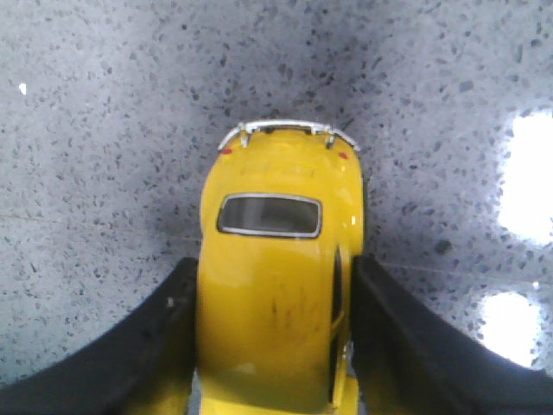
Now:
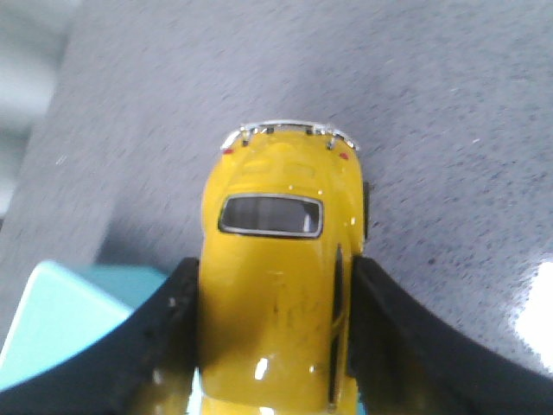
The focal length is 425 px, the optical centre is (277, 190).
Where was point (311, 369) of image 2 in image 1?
moved
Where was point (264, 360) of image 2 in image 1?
moved
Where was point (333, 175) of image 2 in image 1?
moved
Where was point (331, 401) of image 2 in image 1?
moved
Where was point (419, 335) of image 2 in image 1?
on the gripper
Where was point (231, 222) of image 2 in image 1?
moved
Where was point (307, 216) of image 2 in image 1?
moved
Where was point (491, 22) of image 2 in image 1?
out of view
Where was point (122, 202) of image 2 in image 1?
out of view
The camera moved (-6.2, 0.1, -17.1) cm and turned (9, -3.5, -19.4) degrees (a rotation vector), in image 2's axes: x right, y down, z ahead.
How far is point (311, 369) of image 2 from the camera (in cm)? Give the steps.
In image 1: it moved, so can't triangulate
Estimated depth ~ 9.3 cm
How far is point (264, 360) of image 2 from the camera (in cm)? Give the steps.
In image 1: it moved, so can't triangulate
Estimated depth ~ 9.2 cm
